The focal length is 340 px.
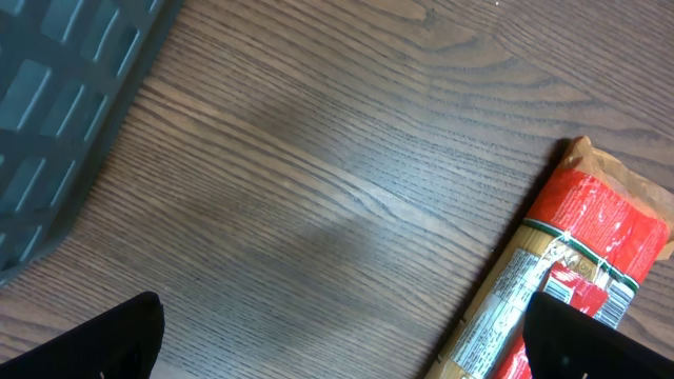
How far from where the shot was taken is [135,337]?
8.2 centimetres

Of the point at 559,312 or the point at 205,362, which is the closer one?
the point at 559,312

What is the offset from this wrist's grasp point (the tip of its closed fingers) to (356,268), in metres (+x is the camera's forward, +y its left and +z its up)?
(0.129, -0.013, -0.018)

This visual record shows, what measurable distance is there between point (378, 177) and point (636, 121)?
189 mm

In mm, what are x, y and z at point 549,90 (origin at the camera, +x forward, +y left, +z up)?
(234, -146, 69)

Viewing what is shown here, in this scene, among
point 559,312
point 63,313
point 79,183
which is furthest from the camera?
point 63,313

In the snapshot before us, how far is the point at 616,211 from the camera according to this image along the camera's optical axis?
0.203 m

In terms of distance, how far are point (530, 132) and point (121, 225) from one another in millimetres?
276

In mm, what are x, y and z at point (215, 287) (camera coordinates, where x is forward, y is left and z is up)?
(218, 79, -62)

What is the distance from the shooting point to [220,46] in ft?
0.715

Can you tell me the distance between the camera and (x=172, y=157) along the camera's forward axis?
0.216 metres

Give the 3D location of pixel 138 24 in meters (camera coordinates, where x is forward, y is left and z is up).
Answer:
(0.162, 0.096, 0.079)

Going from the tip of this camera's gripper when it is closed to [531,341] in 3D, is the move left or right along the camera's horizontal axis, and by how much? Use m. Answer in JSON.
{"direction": "right", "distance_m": 0.050}

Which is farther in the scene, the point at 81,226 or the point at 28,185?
the point at 81,226

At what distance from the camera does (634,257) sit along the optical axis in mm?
207

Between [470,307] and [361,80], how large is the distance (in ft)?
0.540

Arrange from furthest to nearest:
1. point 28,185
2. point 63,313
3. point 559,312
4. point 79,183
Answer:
point 63,313 → point 79,183 → point 28,185 → point 559,312

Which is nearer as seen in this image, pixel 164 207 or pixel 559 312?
pixel 559 312

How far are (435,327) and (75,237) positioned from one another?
23.9 cm

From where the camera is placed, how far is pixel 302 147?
0.728ft

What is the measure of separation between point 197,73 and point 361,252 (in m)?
0.156

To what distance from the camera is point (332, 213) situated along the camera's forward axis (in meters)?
0.223

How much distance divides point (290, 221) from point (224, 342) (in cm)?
8.8

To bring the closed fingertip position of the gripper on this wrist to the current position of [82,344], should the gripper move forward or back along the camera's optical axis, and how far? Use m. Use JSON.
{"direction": "back", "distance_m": 0.029}

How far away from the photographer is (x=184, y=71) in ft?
0.709

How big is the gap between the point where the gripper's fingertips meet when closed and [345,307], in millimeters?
136

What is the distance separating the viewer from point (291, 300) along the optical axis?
22.2cm
